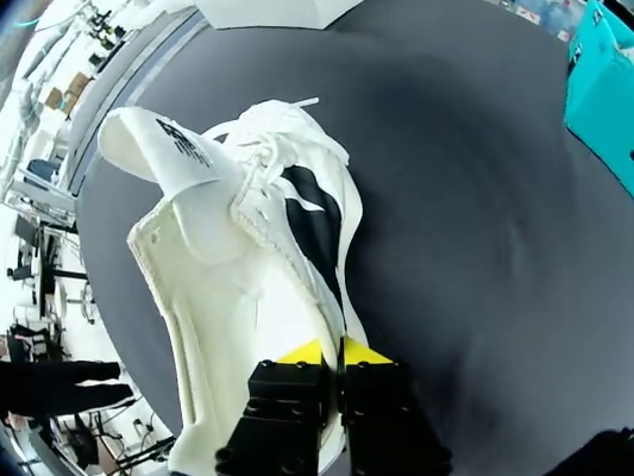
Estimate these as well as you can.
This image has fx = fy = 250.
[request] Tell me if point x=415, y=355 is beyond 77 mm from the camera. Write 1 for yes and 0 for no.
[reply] 1
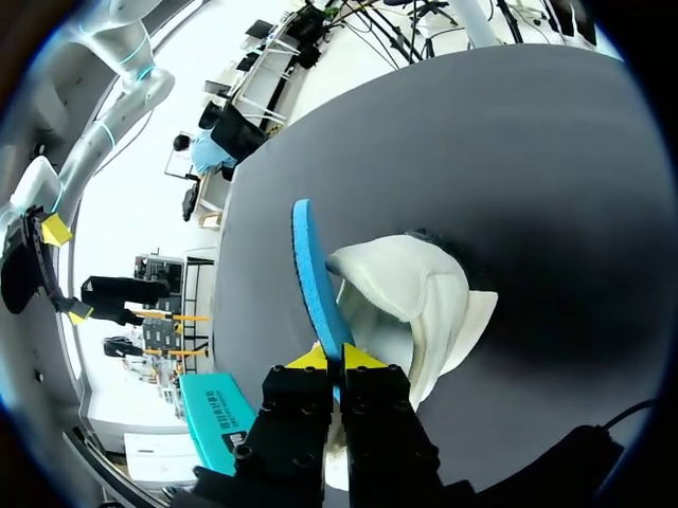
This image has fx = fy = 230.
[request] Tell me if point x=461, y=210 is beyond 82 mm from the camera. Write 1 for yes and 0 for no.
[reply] 1
